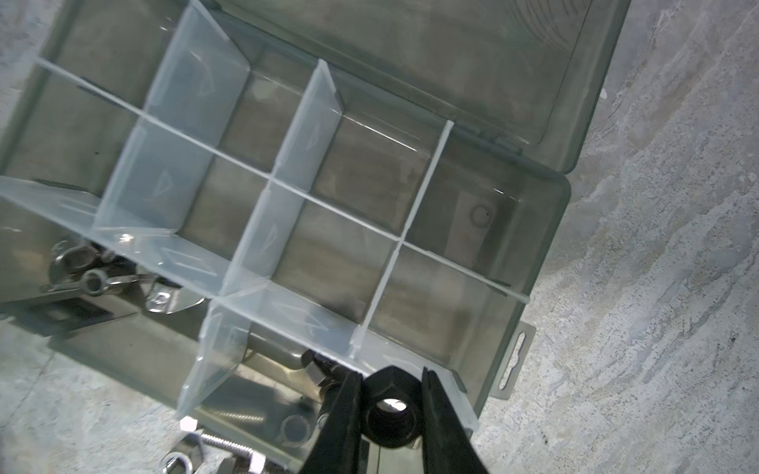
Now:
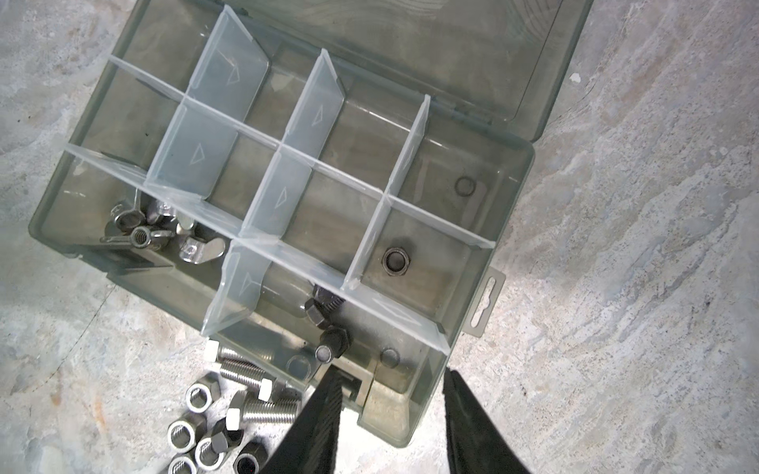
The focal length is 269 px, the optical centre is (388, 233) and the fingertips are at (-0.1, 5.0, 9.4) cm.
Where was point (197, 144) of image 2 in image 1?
[162, 171]
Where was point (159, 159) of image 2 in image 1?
[112, 195]
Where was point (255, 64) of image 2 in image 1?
[232, 69]
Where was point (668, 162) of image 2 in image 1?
[696, 189]
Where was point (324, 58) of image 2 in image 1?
[323, 71]
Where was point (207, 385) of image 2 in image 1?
[186, 452]
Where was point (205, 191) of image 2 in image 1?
[175, 223]
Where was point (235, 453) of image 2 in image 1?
out of view
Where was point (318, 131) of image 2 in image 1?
[313, 154]
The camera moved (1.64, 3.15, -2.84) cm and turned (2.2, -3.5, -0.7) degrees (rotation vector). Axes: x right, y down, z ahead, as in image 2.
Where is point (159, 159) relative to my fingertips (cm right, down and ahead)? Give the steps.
Same point in image 1: (112, 195)
Lens distortion: small
Without the rotation = (112, 195) rotated by (-2.2, 3.5, 0.7) degrees = (145, 204)
Parallax in y = 204 - 159 = 45 px
Pixels from centre = 204 - 233 = -29 px
Depth = (focal length * move down - pixels from centre * move ahead) / parallax = (269 * 3.15 - (-29) * (-2.84)) / 45 = (847.35 - 82.36) / 45 = 764.99 / 45 = 17.0 cm
Right of the camera: about -14.6 cm
Down from the camera: about -4.4 cm
Offset = (right, down, depth) - fingertips = (-14.6, -4.4, 17.0) - (-0.1, 5.0, 9.4) = (-14.5, -9.4, 7.6) cm
Would the fingertips close on that exact spot? no
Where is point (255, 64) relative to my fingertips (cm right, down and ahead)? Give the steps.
Same point in image 1: (232, 69)
Lens distortion: small, but non-square pixels can throw off triangulation
Depth by eye: about 21.7 cm
Right of the camera: about -10.8 cm
Down from the camera: about -12.8 cm
Offset = (right, down, depth) - fingertips = (-10.8, -12.8, 21.7) - (-0.1, 5.0, 9.4) = (-10.7, -17.8, 12.3) cm
Would the fingertips close on that exact spot? no
